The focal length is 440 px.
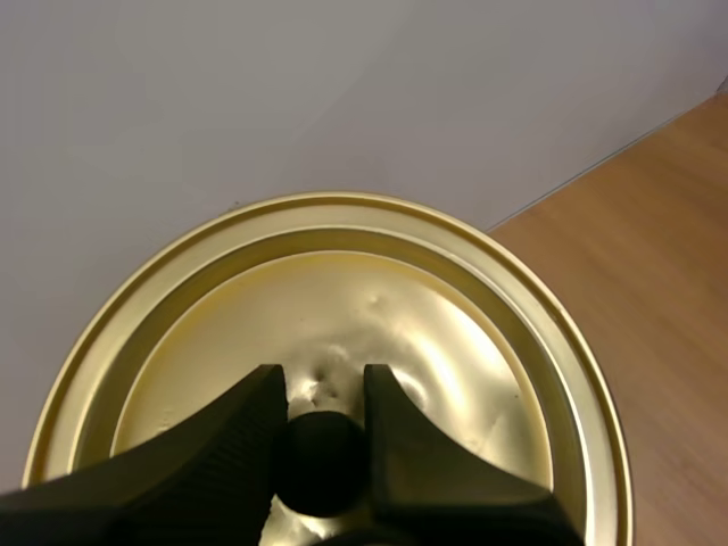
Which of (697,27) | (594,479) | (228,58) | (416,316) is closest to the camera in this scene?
(594,479)

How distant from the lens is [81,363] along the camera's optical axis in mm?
133

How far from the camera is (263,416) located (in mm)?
108

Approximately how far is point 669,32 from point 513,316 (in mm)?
371

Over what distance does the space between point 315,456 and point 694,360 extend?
380 mm

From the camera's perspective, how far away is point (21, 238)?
17.5 centimetres

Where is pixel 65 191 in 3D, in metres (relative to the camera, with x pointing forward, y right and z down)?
(0.171, -0.120, -0.031)

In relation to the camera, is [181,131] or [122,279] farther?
[122,279]

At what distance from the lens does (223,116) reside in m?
0.186

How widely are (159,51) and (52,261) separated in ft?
0.344

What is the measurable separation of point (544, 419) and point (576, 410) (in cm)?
1.1

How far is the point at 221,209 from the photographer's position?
8.92 inches

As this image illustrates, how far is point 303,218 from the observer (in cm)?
14.7

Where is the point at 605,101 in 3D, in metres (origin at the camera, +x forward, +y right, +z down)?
(0.389, 0.207, -0.151)

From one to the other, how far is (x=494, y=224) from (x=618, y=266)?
0.398 ft

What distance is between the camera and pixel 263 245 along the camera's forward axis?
0.147 meters

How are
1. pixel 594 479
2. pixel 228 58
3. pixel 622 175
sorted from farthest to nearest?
1. pixel 622 175
2. pixel 228 58
3. pixel 594 479

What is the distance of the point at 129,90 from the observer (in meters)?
0.156

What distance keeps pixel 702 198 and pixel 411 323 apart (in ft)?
1.502

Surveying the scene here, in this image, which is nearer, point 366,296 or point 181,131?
point 366,296

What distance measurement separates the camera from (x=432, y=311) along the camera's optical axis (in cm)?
14.6

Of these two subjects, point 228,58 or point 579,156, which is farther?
point 579,156

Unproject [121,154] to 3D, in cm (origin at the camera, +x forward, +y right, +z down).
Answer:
(17.3, -9.9, -4.6)
